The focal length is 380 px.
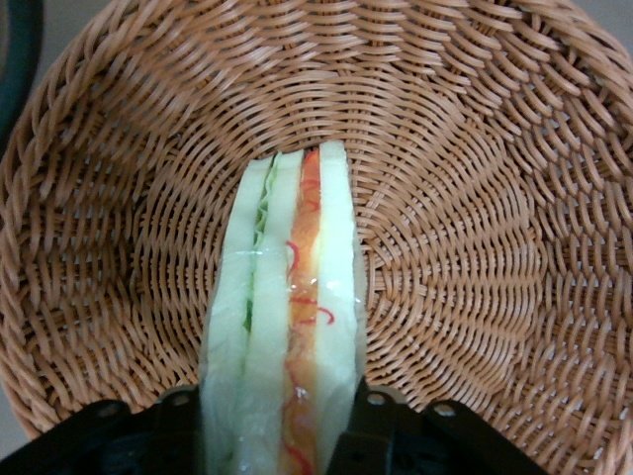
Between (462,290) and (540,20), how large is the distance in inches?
4.79

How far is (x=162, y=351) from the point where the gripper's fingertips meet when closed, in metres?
0.08

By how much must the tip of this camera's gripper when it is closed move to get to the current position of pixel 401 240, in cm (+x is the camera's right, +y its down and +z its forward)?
(5.4, -5.3, 3.1)

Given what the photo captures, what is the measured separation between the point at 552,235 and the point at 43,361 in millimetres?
247

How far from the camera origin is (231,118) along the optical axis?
0.19m

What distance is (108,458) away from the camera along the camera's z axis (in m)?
0.10

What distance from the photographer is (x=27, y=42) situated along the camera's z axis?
0.20 meters

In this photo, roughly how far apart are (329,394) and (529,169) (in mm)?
155

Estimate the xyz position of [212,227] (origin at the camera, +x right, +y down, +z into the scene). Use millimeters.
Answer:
(-54, -8, 194)

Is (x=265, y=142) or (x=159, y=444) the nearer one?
(x=159, y=444)

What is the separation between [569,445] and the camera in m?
0.18

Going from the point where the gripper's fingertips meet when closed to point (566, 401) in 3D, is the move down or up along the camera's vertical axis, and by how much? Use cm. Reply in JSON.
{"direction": "down", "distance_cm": 2.5}

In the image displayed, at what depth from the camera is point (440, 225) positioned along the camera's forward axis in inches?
7.67

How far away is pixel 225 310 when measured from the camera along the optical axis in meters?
0.12

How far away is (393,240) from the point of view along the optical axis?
0.642 ft

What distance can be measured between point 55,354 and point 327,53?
0.19m

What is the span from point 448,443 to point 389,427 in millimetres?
15

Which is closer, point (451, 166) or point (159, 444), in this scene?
point (159, 444)

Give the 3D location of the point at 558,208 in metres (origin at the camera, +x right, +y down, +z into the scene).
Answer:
(0.119, -0.017, 0.190)

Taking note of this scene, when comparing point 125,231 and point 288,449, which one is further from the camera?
point 125,231

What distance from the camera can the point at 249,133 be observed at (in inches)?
7.46

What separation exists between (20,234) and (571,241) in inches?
9.76

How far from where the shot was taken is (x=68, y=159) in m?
0.16

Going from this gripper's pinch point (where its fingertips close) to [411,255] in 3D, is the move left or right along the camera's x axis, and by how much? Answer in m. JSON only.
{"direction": "right", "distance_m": 0.060}

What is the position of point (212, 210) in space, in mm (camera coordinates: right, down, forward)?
(-54, -16, 194)
